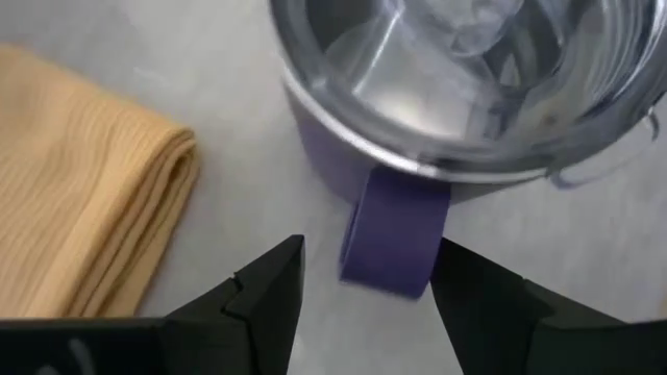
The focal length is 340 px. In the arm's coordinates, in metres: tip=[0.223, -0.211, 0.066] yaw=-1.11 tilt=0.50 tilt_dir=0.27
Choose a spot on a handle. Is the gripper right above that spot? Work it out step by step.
Handle: pixel (397, 220)
Going straight down, the gripper lands at: (367, 250)
Gap right in the picture ≈ 0.003 m
Gap up in the picture ≈ 0.009 m
Picture right, in the arm's axes = (cos(yaw), sin(yaw)) = (cos(-1.11), sin(-1.11)) = (0.445, -0.896)
Picture up, in the arm's axes = (-sin(yaw), cos(yaw)) = (0.896, 0.445)
Move = gap right × picture right + gap up × picture up = 0.003 × (0.445, -0.896) + 0.009 × (0.896, 0.445) = (0.009, 0.001) m
Target = tip + move = (0.223, -0.211) + (0.009, 0.001) = (0.232, -0.210) m
Length of the move = √(0.009² + 0.001²) = 0.009 m
Lined up (within 0.02 m)? 0.009 < 0.02, so yes
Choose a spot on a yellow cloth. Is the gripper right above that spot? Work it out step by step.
Yellow cloth: pixel (100, 160)
Going straight down, the gripper lands at: (367, 250)
Gap right in the picture ≈ -0.112 m
Gap up in the picture ≈ 0.038 m
Picture right, in the arm's axes = (cos(yaw), sin(yaw)) = (cos(-1.11), sin(-1.11)) = (0.445, -0.896)
Picture up, in the arm's axes = (-sin(yaw), cos(yaw)) = (0.896, 0.445)
Move = gap right × picture right + gap up × picture up = -0.112 × (0.445, -0.896) + 0.038 × (0.896, 0.445) = (-0.016, 0.117) m
Target = tip + move = (0.223, -0.211) + (-0.016, 0.117) = (0.207, -0.094) m
Length of the move = √((-0.016)² + 0.117²) = 0.118 m
Lined up (within 0.02 m)? 0.118 ≥ 0.02, so no
